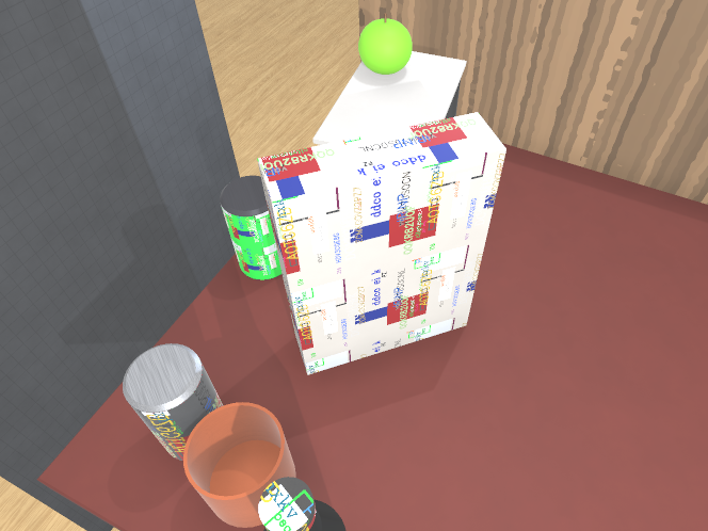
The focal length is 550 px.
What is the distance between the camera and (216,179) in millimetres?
1239

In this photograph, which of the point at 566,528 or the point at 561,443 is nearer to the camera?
the point at 566,528

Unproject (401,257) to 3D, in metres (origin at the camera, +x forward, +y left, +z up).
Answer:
(0.506, -0.044, 0.008)

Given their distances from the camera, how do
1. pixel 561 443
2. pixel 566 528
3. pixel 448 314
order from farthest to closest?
1. pixel 448 314
2. pixel 561 443
3. pixel 566 528

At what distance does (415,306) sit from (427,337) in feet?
0.244

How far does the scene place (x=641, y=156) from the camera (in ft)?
2.495

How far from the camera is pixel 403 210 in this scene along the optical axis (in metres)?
0.458

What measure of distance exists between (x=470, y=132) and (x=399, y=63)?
0.715 feet

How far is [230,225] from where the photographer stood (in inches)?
24.87

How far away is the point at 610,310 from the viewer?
25.64 inches

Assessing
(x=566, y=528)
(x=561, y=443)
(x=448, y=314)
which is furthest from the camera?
(x=448, y=314)

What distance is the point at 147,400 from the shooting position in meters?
0.468

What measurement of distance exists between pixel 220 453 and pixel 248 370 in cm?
10.0

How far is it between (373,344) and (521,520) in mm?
230

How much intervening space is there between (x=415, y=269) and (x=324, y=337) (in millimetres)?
120

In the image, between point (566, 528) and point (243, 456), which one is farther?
point (243, 456)

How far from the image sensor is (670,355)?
0.609m

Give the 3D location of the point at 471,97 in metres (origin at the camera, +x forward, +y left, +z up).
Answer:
(0.832, -0.182, 0.259)

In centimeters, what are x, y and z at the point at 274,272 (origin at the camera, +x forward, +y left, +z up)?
(69.0, 9.8, -0.8)

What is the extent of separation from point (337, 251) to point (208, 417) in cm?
18.8

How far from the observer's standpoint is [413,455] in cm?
55.0

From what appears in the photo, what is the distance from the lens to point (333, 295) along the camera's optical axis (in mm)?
517

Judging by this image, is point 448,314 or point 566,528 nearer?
point 566,528
